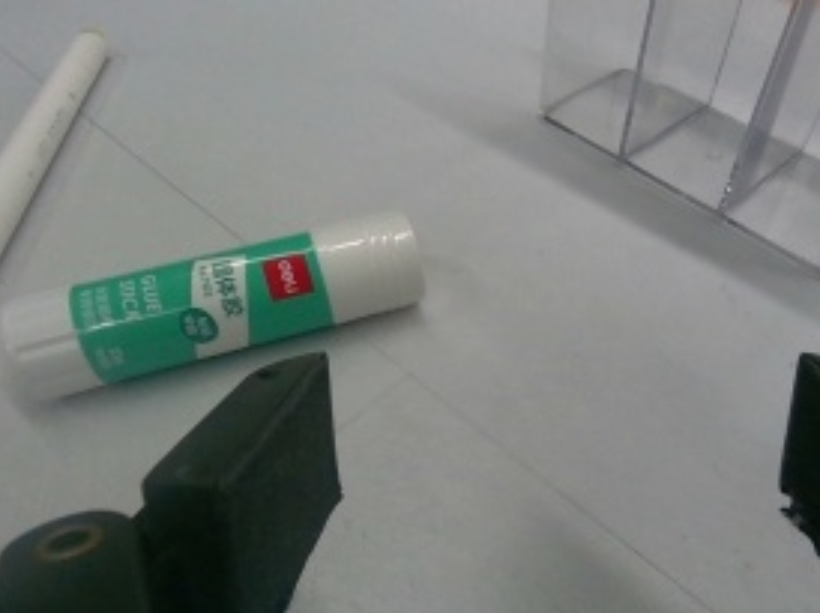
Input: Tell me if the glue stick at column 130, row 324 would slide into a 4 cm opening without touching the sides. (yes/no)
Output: yes
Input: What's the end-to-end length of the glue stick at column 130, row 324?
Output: A ruler laid along the glue stick at column 130, row 324 would read about 9.7 cm.
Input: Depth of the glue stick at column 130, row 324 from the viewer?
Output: The glue stick at column 130, row 324 sits 15.1 cm from the camera.
